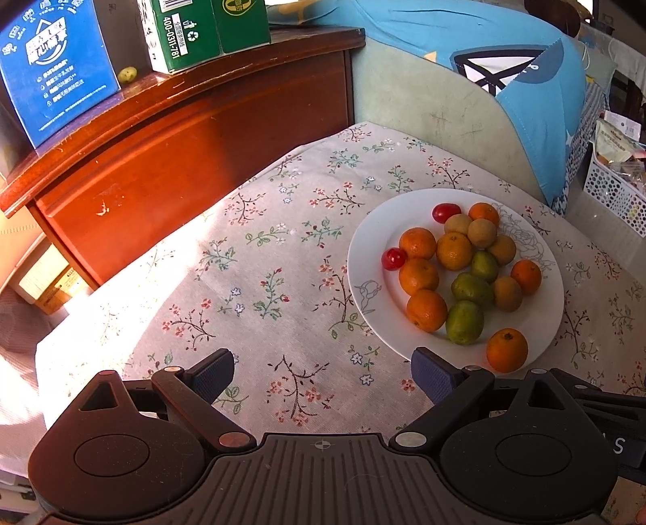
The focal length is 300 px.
What's the range from the camera to the wooden cabinet at pixel (161, 161) in inches?
about 10.9 inches
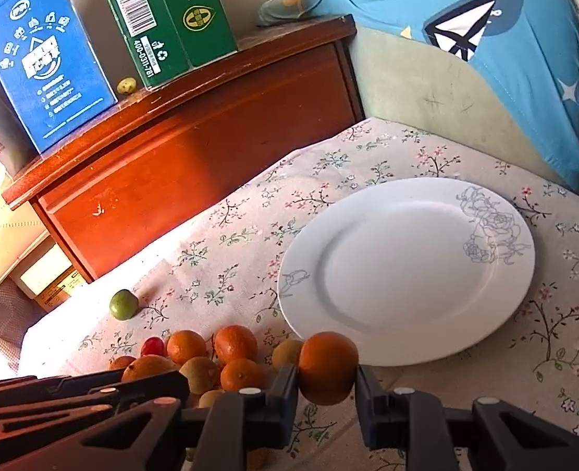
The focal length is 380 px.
What's the range from the camera to the white plate at pixel (408, 272) in inches?
about 11.3 inches
